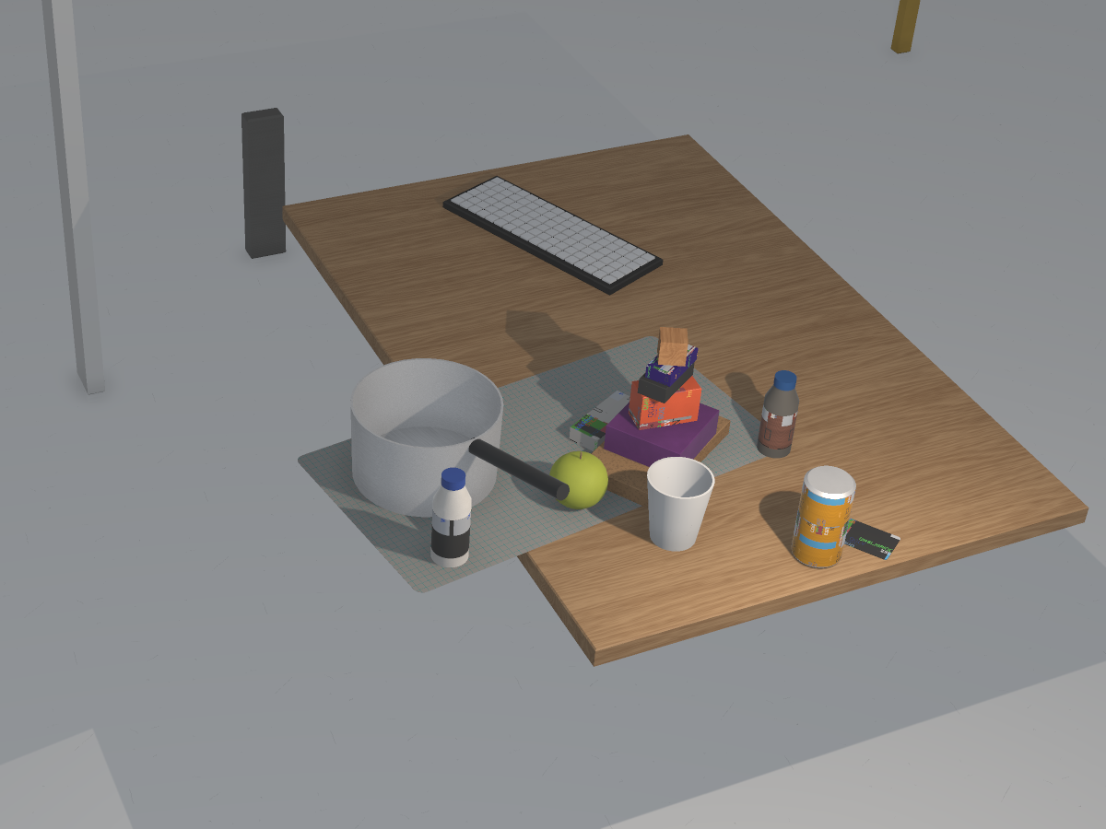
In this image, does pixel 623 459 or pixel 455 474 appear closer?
pixel 455 474

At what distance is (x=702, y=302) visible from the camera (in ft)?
9.724

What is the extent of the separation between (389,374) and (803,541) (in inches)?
23.42

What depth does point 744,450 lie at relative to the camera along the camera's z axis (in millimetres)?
2664

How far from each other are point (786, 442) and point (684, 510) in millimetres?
279

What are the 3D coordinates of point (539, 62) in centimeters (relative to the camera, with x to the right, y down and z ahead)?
(-3.7, -96.6, 526.4)

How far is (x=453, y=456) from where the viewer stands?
2.449m

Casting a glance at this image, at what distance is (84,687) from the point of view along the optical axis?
3.240m

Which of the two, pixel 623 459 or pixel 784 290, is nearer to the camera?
pixel 623 459

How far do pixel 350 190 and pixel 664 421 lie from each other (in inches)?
87.41

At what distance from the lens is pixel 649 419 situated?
2570 millimetres

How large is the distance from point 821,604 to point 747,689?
0.280m

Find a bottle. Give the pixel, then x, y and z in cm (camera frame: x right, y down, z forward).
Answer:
[779,416], at (30.8, 0.3, 261.4)

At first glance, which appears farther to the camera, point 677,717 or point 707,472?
point 677,717

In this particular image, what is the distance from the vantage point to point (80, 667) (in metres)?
3.278

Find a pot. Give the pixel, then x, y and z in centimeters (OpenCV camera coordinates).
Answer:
(430, 419), at (-16.8, 0.7, 264.5)

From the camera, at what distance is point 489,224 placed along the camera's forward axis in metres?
3.081

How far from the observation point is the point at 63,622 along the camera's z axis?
3364 mm

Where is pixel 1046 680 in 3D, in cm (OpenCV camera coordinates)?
(87.8, 47.3, 341.7)
